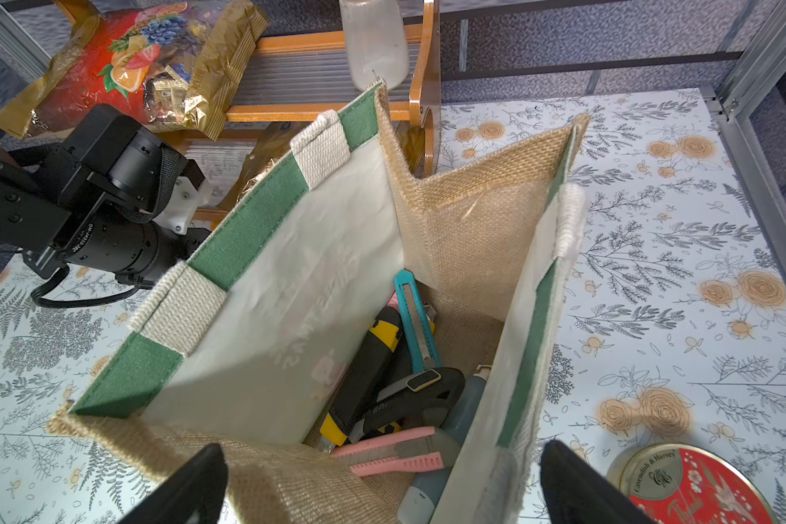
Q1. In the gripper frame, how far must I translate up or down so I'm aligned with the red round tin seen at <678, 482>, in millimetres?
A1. down by 158

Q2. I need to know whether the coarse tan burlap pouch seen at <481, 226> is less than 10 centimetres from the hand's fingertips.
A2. no

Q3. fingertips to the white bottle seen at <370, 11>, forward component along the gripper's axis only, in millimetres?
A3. 298

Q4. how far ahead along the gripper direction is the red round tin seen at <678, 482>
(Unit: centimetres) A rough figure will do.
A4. 10

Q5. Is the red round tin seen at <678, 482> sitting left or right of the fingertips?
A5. right

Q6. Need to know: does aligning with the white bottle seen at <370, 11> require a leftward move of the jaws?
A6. yes

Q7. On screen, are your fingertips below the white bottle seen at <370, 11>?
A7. yes

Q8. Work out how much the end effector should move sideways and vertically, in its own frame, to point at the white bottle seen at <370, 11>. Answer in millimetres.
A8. left by 11 and up by 160

